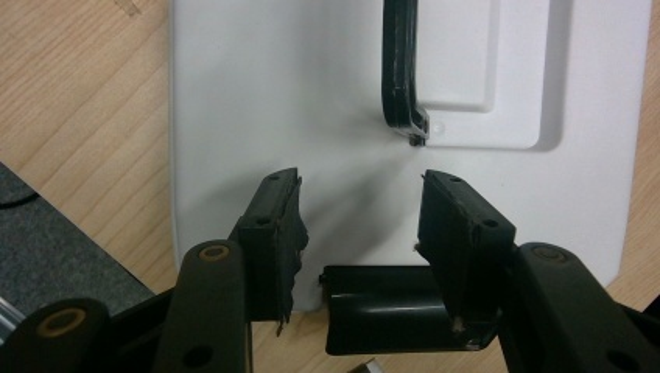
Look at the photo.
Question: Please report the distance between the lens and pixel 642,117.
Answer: 16 centimetres

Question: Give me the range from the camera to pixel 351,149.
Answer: 13 centimetres

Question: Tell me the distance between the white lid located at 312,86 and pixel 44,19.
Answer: 11 centimetres

